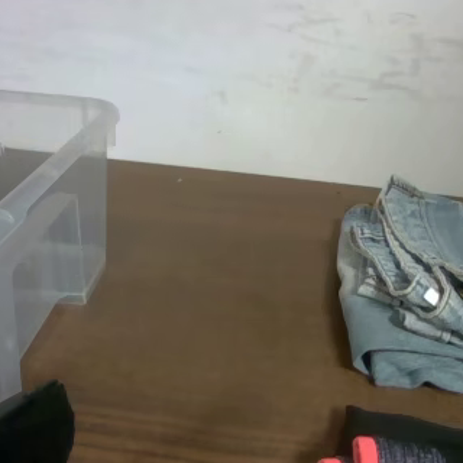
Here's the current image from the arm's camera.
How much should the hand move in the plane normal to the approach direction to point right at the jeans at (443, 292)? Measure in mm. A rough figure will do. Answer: 112 mm to the right / 119 mm down
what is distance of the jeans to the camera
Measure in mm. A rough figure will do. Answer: 356 mm
